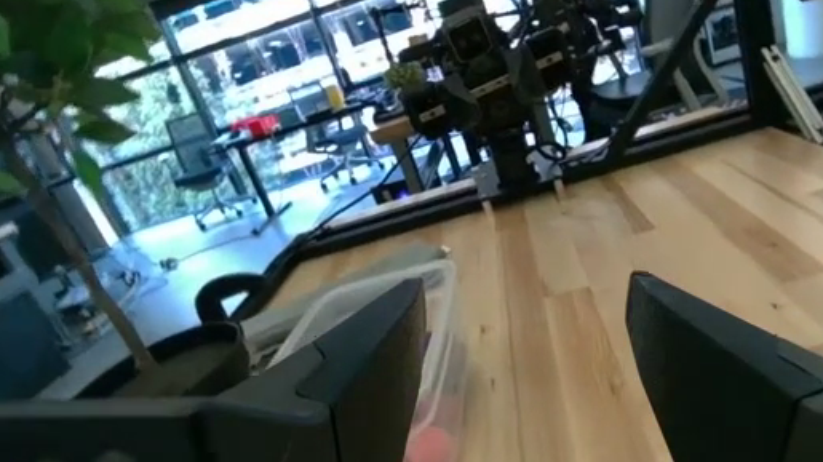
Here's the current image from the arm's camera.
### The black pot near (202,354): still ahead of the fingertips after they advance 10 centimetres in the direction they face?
yes

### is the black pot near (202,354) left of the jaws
yes

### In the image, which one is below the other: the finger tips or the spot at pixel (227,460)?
the spot at pixel (227,460)

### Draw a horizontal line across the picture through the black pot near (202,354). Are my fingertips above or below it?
above

